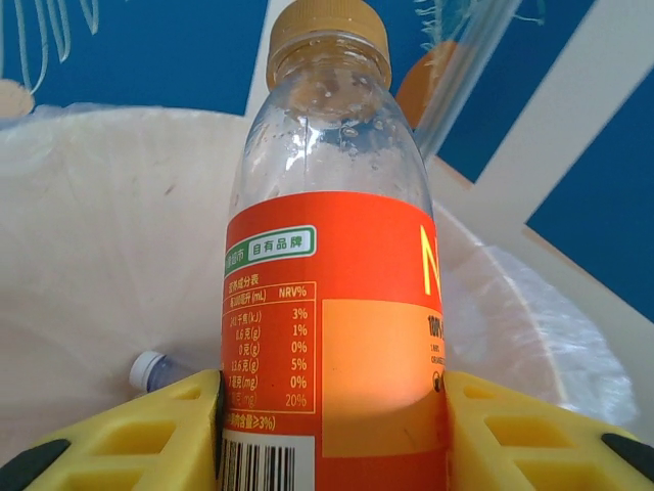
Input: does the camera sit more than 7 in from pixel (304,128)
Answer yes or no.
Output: no
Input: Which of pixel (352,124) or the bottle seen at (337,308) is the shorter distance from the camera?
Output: Looking at pixel (352,124) and the bottle seen at (337,308), what sits nearer the lens is the bottle seen at (337,308).
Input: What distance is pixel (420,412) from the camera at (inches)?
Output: From the viewpoint of this photo, pixel (420,412) is 3.0 in away.
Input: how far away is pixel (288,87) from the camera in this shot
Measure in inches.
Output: In this image, the depth of pixel (288,87) is roughly 4.3 in.
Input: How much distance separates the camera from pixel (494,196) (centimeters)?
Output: The z-distance from the camera to pixel (494,196) is 70.0 cm.
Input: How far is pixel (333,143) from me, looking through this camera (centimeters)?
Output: The estimated depth of pixel (333,143) from the camera is 9.4 cm.
